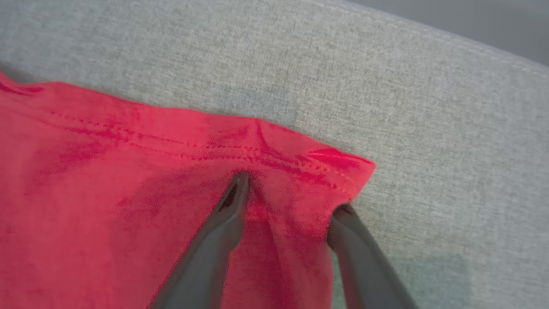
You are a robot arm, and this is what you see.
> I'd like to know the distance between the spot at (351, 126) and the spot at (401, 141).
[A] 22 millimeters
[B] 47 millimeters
A
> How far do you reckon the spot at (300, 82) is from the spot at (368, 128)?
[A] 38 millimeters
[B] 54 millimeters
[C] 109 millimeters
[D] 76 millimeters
A
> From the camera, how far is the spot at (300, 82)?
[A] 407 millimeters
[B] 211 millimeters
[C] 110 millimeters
C
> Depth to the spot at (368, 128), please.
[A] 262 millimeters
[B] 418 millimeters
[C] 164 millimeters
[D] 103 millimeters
D
